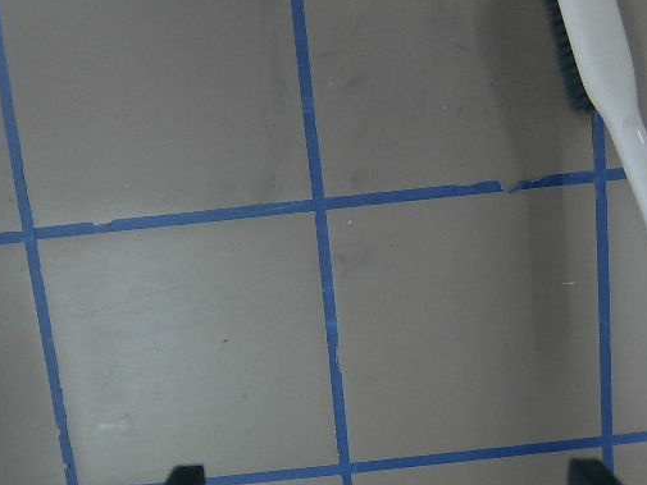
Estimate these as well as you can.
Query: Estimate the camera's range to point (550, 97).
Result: 48.9 cm
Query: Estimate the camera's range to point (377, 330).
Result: 51.5 cm
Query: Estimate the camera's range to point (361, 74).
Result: 48.9 cm
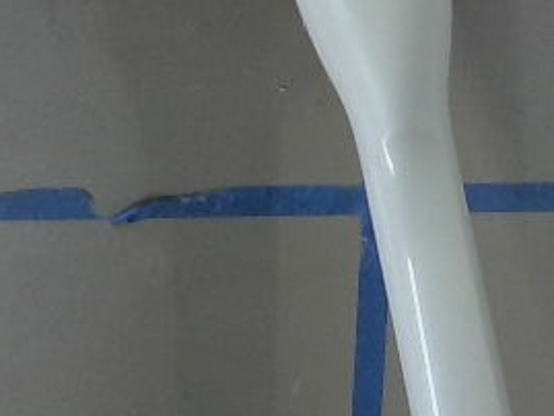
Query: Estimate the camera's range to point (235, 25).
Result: 26.8 cm
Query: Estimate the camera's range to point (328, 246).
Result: 29.8 cm
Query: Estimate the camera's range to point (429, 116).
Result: 22.4 cm
